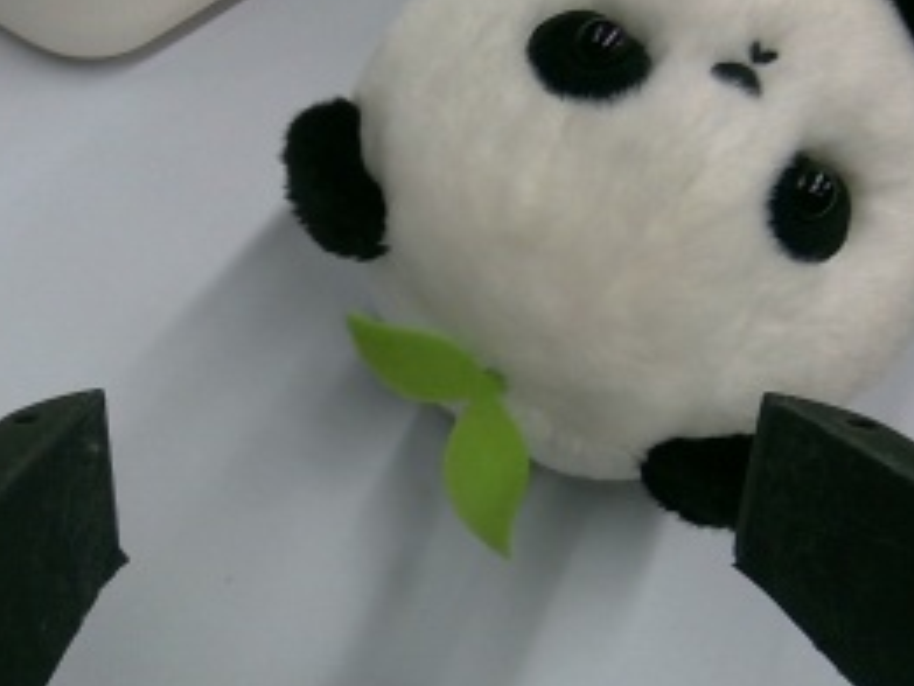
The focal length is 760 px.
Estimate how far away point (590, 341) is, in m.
0.15
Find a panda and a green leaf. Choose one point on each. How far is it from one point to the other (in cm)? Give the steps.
Panda: at (621, 173), depth ≈ 13.7 cm
Green leaf: at (488, 460), depth ≈ 16.1 cm
Difference in the image plane ≈ 5.8 cm
Depth difference = 16.1 - 13.7 = 2.4 cm
Straight-line distance = √(difference in the image plane² + depth difference²) = √(5.8² + 2.4²) = 6.3 cm
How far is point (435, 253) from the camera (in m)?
0.16
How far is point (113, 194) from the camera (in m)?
0.24
